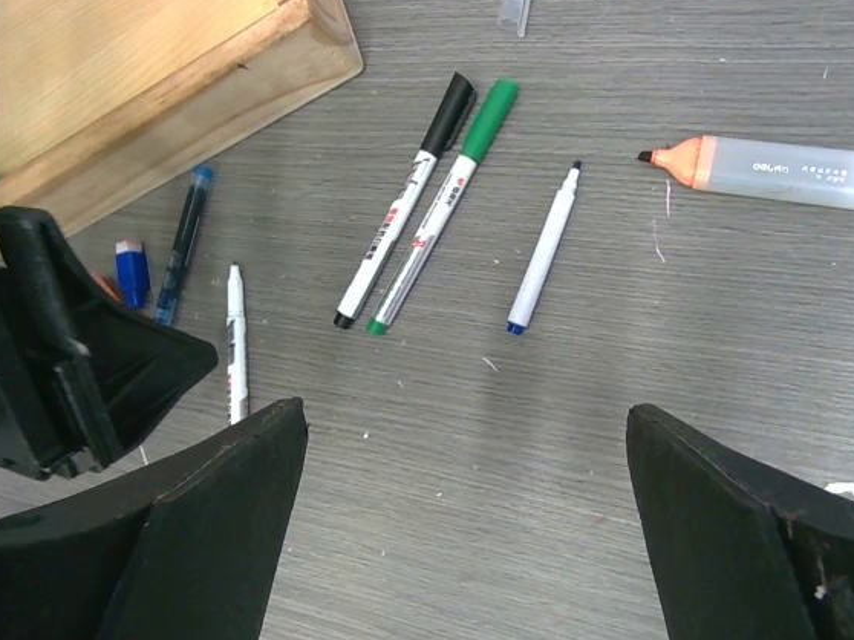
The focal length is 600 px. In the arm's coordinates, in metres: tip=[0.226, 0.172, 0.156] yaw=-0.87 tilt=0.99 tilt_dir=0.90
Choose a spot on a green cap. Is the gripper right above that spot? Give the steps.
Green cap: pixel (499, 101)
Spot straight below the gripper: (556, 404)
Gap right in the picture ≈ -0.024 m
Gap up in the picture ≈ 0.146 m
Picture right, in the arm's axes = (cos(yaw), sin(yaw)) = (cos(-0.87), sin(-0.87)) = (0.645, -0.764)
Picture up, in the arm's axes = (-sin(yaw), cos(yaw)) = (0.764, 0.645)
Move = gap right × picture right + gap up × picture up = -0.024 × (0.645, -0.764) + 0.146 × (0.764, 0.645) = (0.096, 0.113) m
Goal = tip + move = (0.226, 0.172) + (0.096, 0.113) = (0.322, 0.285) m
Length of the move = √(0.096² + 0.113²) = 0.148 m
Lined up (within 0.02 m)? 0.148 ≥ 0.02, so no
